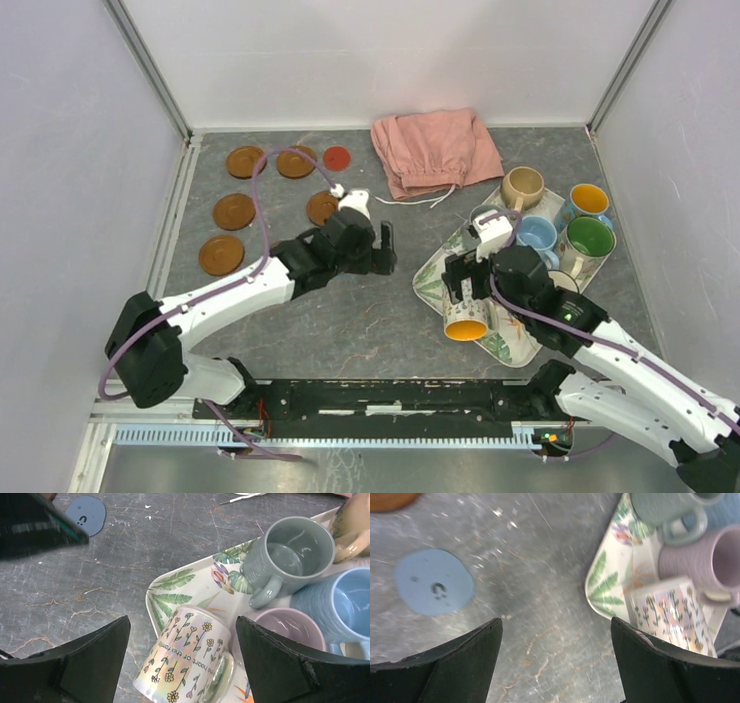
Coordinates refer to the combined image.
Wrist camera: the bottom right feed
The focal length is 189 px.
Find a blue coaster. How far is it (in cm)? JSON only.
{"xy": [434, 581], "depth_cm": 23.4}
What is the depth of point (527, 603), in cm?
27.3
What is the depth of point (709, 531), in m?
0.274
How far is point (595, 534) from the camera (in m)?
0.299
